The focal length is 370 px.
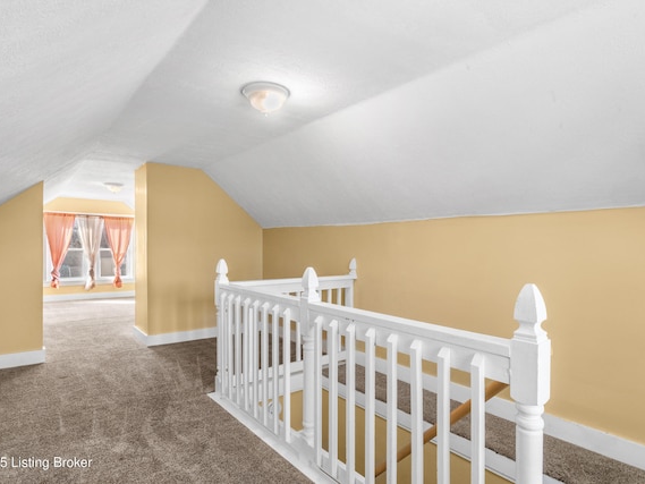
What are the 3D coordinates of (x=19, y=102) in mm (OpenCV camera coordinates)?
(-1032, -476, 1291)

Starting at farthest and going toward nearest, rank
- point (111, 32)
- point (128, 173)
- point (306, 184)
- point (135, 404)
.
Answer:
point (128, 173)
point (306, 184)
point (135, 404)
point (111, 32)

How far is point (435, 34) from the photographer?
1733 millimetres

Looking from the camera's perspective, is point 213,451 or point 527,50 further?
point 213,451

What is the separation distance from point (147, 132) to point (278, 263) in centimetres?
235

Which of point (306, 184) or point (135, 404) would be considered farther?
point (306, 184)

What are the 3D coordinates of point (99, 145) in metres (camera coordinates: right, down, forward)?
(-2.15, -0.93, 3.63)

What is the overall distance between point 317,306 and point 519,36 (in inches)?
63.4

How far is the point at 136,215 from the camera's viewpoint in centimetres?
484

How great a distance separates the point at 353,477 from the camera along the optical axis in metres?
1.75

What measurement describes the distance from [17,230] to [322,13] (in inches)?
149

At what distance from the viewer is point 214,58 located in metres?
2.02

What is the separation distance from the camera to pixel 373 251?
12.1ft

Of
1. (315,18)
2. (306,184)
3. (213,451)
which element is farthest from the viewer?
(306,184)

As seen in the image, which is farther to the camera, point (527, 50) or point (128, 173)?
point (128, 173)

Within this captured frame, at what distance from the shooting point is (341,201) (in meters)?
3.66

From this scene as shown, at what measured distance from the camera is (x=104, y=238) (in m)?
8.36

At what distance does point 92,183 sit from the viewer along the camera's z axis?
5.84m

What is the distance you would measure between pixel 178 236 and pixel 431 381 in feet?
10.9

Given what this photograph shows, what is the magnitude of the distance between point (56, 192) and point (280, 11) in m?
5.69

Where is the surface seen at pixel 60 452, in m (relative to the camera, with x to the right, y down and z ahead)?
(-1.50, 1.21, 2.17)

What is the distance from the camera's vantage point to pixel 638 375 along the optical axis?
2083 millimetres

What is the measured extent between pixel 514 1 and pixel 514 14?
77 millimetres
